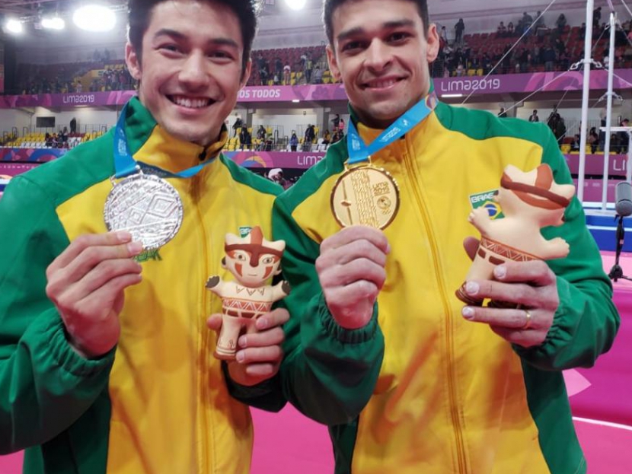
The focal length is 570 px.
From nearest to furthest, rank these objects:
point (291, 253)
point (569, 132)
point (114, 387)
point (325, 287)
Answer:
point (325, 287), point (114, 387), point (291, 253), point (569, 132)

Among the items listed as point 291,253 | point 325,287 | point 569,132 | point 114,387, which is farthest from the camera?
point 569,132

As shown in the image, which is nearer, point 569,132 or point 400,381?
point 400,381

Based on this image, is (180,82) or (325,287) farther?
(180,82)

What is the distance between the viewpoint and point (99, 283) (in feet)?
2.79

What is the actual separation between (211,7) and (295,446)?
6.95 feet

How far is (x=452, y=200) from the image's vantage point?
3.98ft

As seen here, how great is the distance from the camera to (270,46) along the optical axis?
21208 millimetres

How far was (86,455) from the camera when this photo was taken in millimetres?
1049

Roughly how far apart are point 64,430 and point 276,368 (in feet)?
1.29

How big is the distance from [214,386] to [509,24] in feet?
60.1

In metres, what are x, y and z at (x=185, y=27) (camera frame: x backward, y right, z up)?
(-1.11, -0.25, 0.41)

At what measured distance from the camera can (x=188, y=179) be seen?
1159mm

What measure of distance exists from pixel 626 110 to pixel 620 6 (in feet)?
10.4

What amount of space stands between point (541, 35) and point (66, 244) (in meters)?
17.6

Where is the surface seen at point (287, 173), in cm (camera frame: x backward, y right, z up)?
(-1782, -89, 197)

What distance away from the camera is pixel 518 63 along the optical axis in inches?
613

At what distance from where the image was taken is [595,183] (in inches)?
495

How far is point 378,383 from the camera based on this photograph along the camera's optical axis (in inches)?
45.3

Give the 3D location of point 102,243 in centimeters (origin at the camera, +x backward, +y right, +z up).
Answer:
(-85, -32, -1)

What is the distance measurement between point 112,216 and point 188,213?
0.48 ft

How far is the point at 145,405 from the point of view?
1.07 meters

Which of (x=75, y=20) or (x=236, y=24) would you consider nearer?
(x=236, y=24)
